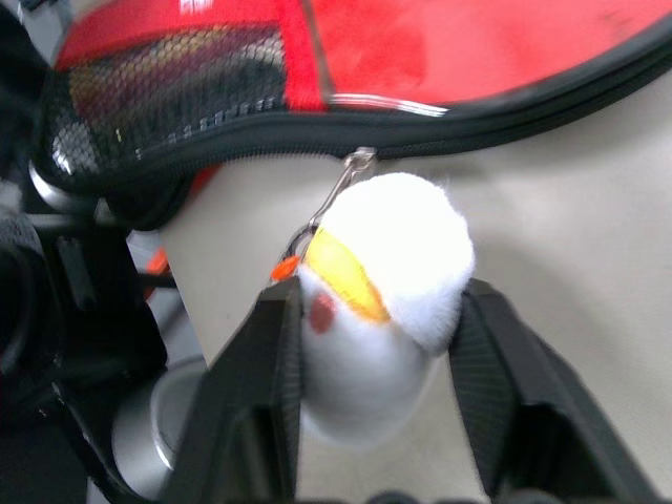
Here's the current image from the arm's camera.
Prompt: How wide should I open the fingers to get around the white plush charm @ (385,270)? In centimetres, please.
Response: approx. 3.3 centimetres

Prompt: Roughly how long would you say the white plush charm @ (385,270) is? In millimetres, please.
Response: approx. 60 millimetres

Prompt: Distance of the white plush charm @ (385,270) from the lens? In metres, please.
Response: approx. 0.078 metres

